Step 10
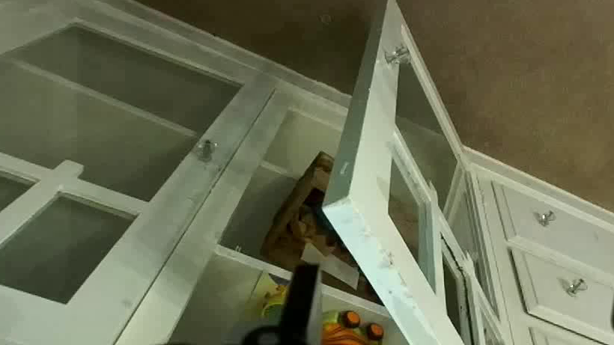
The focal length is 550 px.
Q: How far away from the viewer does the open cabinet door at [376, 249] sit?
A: about 41.8 cm
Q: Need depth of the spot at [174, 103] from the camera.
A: about 111.7 cm
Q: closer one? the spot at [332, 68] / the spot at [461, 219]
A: the spot at [461, 219]
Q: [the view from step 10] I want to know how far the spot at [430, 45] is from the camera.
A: about 121.5 cm
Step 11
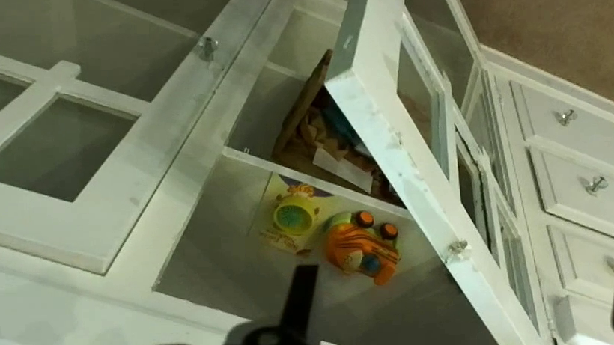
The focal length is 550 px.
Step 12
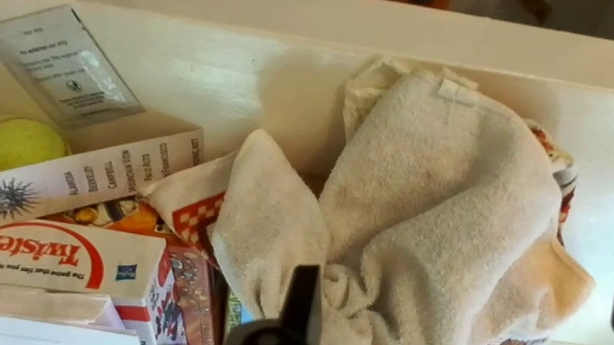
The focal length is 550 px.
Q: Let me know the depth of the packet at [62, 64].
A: about 35.6 cm
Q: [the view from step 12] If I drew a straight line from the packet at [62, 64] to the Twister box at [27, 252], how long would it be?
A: about 12.0 cm
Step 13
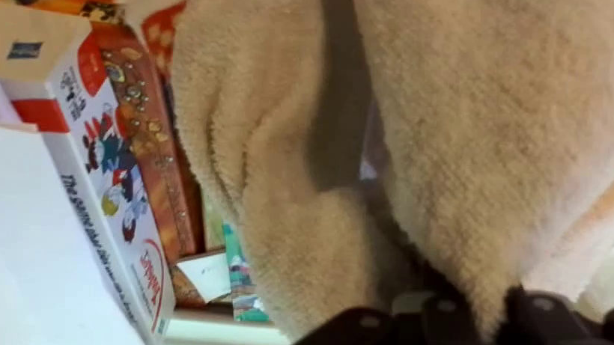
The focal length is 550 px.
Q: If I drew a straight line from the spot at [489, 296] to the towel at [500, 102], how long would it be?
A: about 4.6 cm
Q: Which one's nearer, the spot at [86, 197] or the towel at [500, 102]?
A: the towel at [500, 102]
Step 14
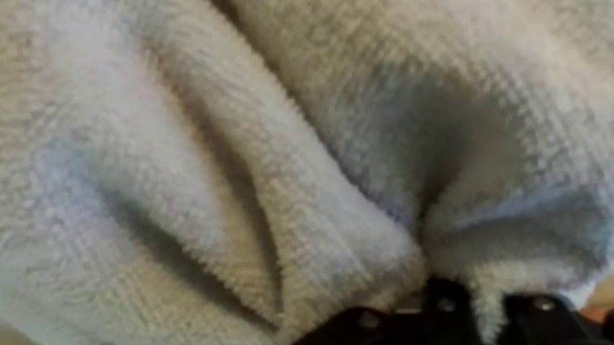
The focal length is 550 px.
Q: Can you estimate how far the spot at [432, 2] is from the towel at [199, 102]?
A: about 4.9 cm
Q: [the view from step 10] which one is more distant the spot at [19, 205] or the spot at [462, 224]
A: the spot at [462, 224]
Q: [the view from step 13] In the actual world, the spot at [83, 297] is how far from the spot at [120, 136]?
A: about 10.9 cm
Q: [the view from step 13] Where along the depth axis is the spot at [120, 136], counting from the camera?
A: about 32.3 cm
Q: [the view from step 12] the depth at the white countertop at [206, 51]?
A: about 33.8 cm
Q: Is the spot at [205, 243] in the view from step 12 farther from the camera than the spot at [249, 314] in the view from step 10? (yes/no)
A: no
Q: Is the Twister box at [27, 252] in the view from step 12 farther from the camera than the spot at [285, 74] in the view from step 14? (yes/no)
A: yes
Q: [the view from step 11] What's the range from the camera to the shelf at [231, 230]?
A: about 85.3 cm
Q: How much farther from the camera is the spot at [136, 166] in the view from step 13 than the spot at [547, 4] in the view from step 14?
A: 24.6 cm
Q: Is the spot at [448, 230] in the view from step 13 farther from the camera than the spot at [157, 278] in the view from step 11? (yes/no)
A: no
